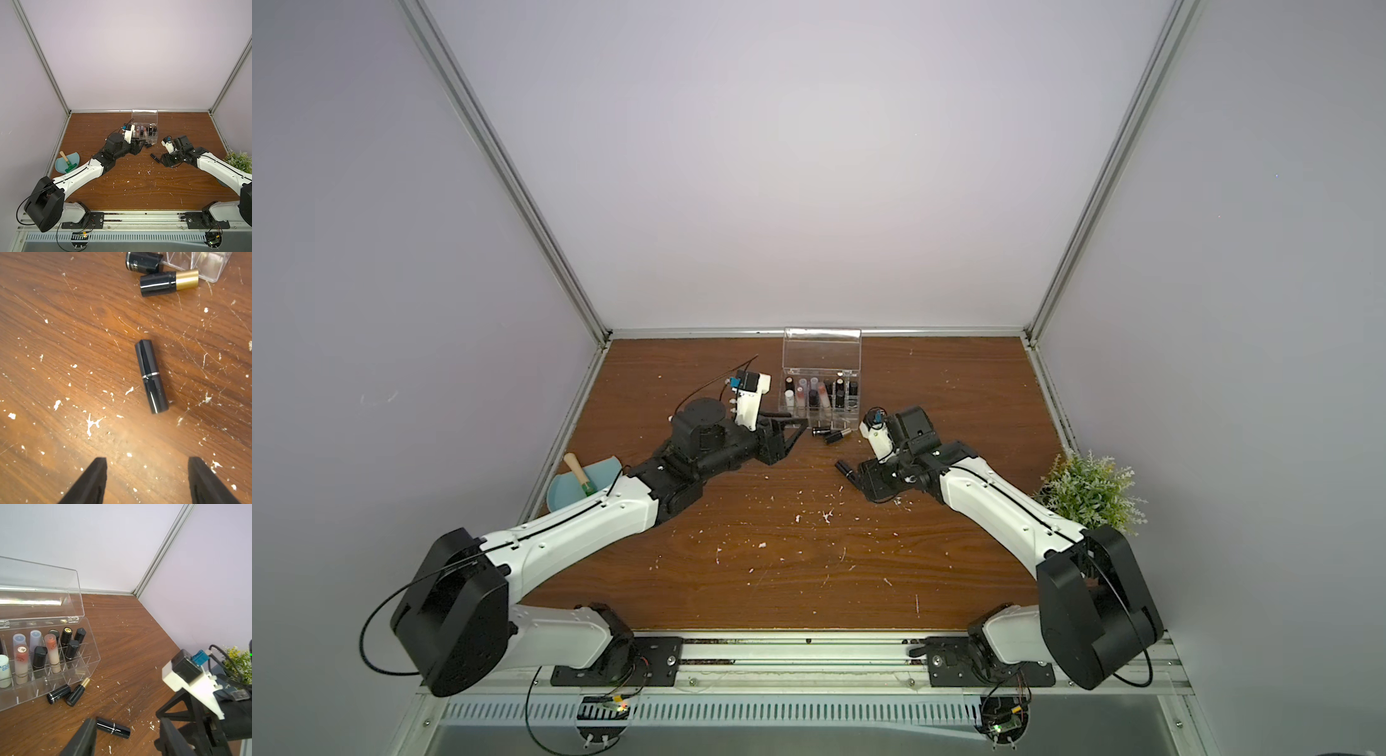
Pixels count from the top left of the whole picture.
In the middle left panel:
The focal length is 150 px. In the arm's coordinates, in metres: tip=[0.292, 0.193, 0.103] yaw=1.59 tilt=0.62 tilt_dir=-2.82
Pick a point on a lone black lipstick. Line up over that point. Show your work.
Lone black lipstick: at (151, 377)
Where the gripper would land: (156, 434)
Gap right in the image ≈ -0.004 m
Gap up in the image ≈ 0.061 m
Image right, in the arm's axes = (cos(yaw), sin(yaw)) = (cos(1.59), sin(1.59)) = (-0.019, 1.000)
Image up, in the arm's axes = (-sin(yaw), cos(yaw)) = (-1.000, -0.019)
Move = gap right × image right + gap up × image up = -0.004 × (-0.019, 1.000) + 0.061 × (-1.000, -0.019) = (-0.061, -0.005) m
Target = tip + move = (0.292, 0.193) + (-0.061, -0.005) = (0.231, 0.188) m
Length of the move = √((-0.061)² + (-0.005)²) = 0.061 m
Lined up before the move (within 0.02 m)? 0.061 ≥ 0.02, so no
